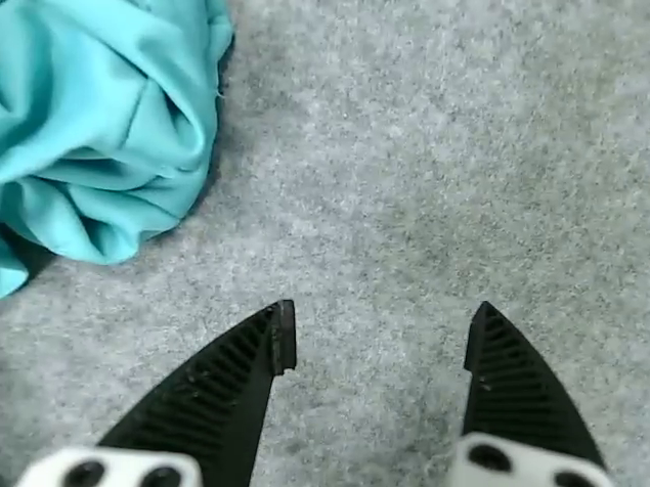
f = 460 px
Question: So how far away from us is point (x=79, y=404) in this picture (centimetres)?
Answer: Depth: 17.7 cm.

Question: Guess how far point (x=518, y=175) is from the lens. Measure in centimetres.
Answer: Point (x=518, y=175) sits about 17.8 cm away.

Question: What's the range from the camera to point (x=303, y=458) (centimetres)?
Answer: The camera is 18.7 cm from point (x=303, y=458).

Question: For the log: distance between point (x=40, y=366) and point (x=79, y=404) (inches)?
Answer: Roughly 0.8 in.

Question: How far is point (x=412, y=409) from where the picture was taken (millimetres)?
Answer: It's roughly 186 mm from the lens.

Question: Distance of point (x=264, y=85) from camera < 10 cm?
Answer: Nope.

